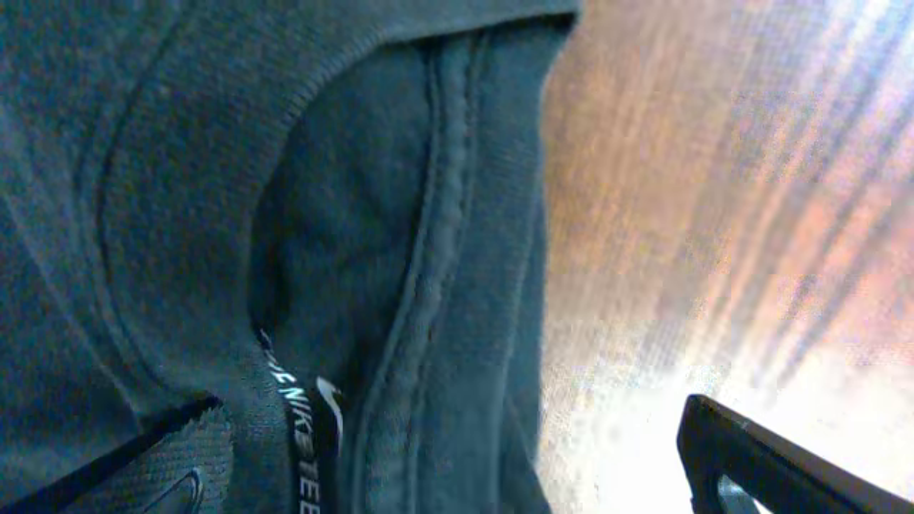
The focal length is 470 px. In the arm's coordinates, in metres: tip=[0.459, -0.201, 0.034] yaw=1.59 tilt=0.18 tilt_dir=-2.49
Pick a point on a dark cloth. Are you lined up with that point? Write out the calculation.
Dark cloth: at (274, 220)
Going straight down, the gripper lands at: (459, 394)
Error right in the image ≈ -0.042 m
Error up in the image ≈ 0.038 m
Image right, in the arm's axes = (cos(yaw), sin(yaw)) = (cos(1.59), sin(1.59)) = (-0.019, 1.000)
Image up, in the arm's axes = (-sin(yaw), cos(yaw)) = (-1.000, -0.019)
Move = error right × image right + error up × image up = -0.042 × (-0.019, 1.000) + 0.038 × (-1.000, -0.019) = (-0.037, -0.043) m
Goal = tip + move = (0.459, -0.201) + (-0.037, -0.043) = (0.422, -0.244) m
Distance to move = √((-0.037)² + (-0.043)²) = 0.057 m
Lined up (within 0.02 m)? 0.057 ≥ 0.02, so no
